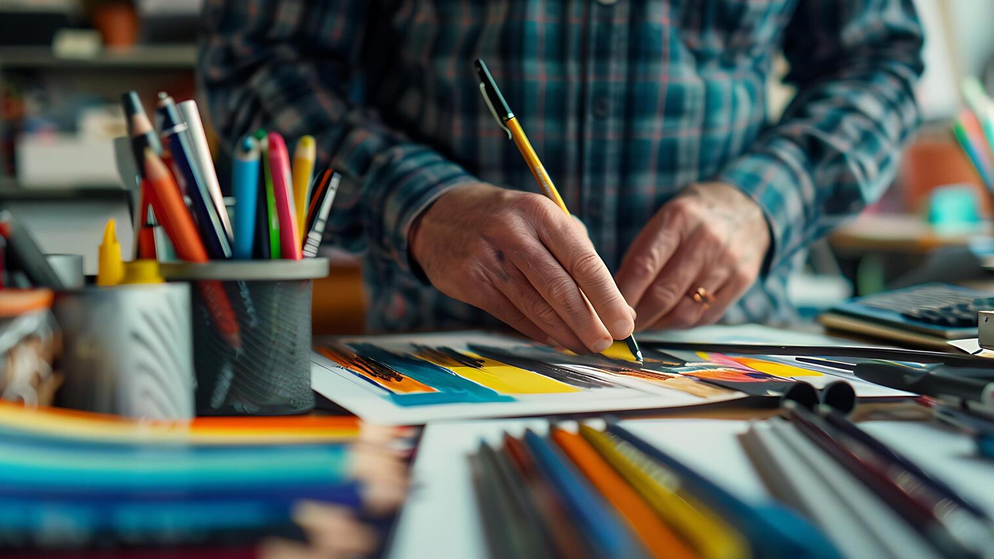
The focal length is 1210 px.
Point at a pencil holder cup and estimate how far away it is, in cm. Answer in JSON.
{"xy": [250, 333], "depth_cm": 64.3}
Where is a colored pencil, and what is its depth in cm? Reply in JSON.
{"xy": [645, 527], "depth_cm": 45.0}
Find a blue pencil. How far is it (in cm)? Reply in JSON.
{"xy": [757, 524], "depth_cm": 44.0}
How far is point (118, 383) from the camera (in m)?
0.569
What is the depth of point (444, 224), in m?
0.906
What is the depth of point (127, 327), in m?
0.568
